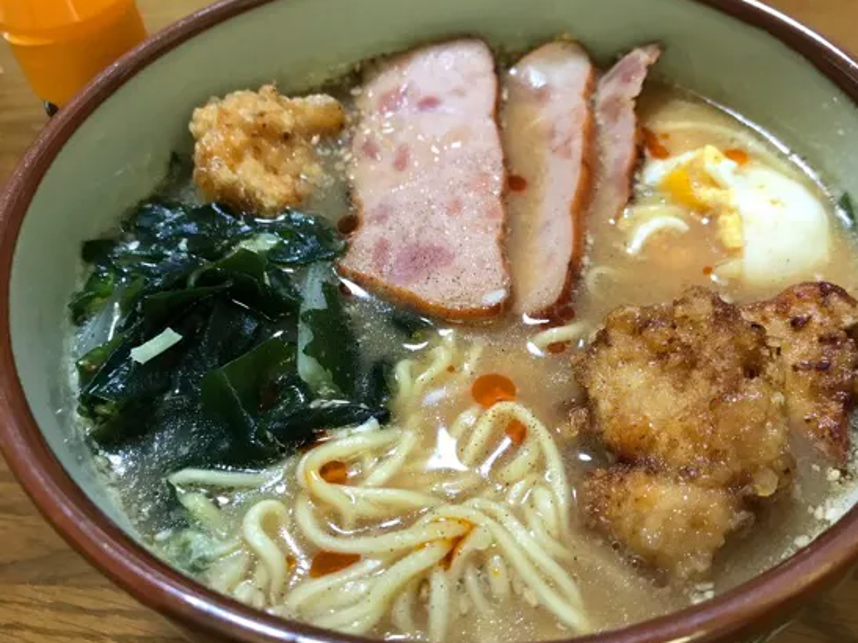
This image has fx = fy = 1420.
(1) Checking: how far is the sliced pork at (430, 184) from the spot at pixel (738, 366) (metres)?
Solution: About 0.098 metres, straight-line.
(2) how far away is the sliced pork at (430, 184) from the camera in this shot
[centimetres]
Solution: About 33.9 centimetres.
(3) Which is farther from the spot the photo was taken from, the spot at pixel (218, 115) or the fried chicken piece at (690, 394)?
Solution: The more distant is the spot at pixel (218, 115).
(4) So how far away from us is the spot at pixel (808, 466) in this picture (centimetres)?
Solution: 28.3 centimetres from the camera.
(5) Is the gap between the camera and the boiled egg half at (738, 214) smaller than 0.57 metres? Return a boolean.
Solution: true
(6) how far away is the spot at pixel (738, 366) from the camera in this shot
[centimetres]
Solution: Around 27.8 centimetres.
